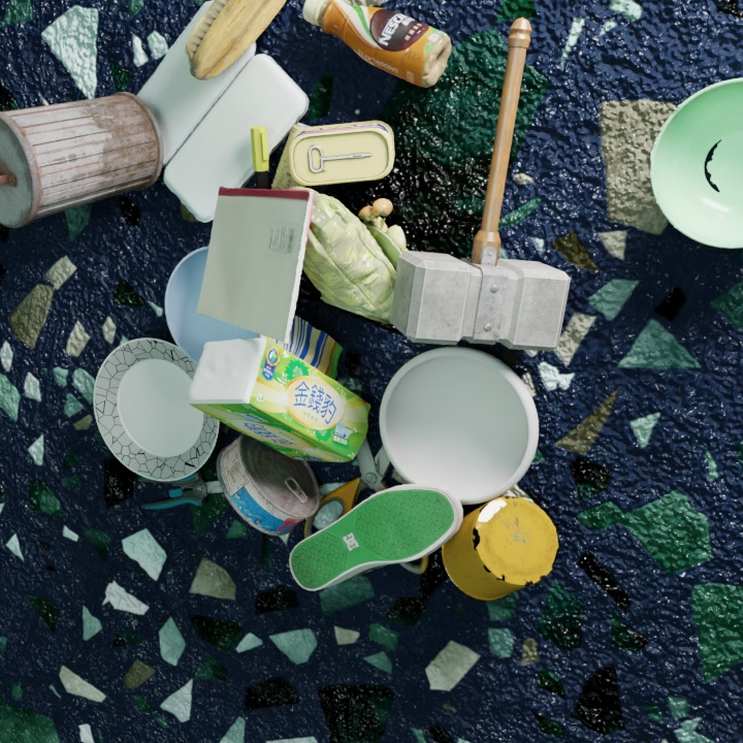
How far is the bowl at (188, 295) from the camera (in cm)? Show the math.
Edges: (197, 249), (249, 338)
Physical size ≈ 12.6 cm
Size in pixels = √((249 - 197)² + (338 - 249)²) = 103 px
Focal length ≈ 950 px
Distance from the camera = focal length · physical size / size in pixels = 950 · 12.6 / 103 = 116.2 cm
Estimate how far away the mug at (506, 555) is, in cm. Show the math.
Edges: (441, 547), (558, 547)
Physical size ≈ 12.8 cm
Size in pixels = 558 - 441 = 117 px
Distance from the camera = focal length · physical size / size in pixels = 950 · 12.8 / 117 = 103.9 cm
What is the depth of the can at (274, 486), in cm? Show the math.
Edges: (216, 463), (317, 507)
Physical size ≈ 13.3 cm
Size in pixels = √((317 - 216)² + (507 - 463)²) = 110 px
Distance from the camera = focal length · physical size / size in pixels = 950 · 13.3 / 110 = 114.9 cm
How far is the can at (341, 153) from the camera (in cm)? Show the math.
Edges: (291, 157), (395, 152)
Physical size ≈ 11.3 cm
Size in pixels = √((395 - 291)² + (157 - 152)²) = 104 px
Distance from the camera = focal length · physical size / size in pixels = 950 · 11.3 / 104 = 103.2 cm
